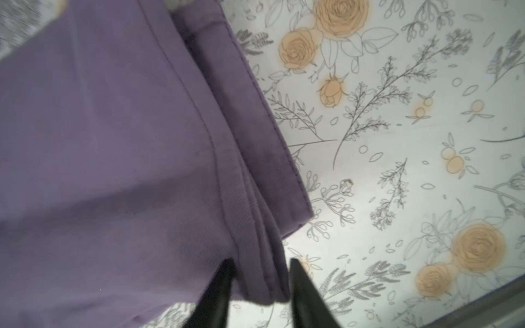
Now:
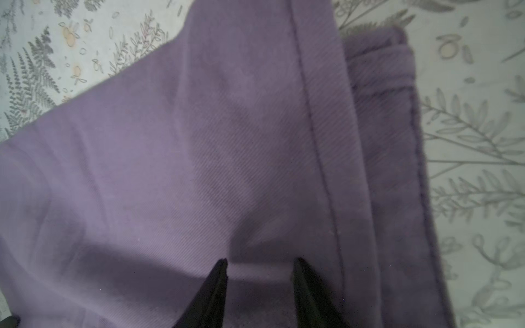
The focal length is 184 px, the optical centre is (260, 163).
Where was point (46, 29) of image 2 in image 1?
out of view
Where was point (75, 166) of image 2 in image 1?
out of view
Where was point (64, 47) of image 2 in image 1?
out of view
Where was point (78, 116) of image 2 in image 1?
out of view
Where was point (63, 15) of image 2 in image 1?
out of view
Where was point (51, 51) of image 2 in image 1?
out of view
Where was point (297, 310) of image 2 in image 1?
on the gripper
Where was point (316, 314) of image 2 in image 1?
on the gripper
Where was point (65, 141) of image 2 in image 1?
out of view
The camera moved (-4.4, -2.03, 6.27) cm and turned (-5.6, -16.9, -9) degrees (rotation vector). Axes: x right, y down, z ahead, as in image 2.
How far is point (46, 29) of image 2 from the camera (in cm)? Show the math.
Match in image 1: out of view, so can't triangulate
Estimated depth ≈ 16.7 cm
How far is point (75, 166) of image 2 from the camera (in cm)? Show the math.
Match in image 1: out of view, so can't triangulate
Estimated depth ≈ 15.5 cm
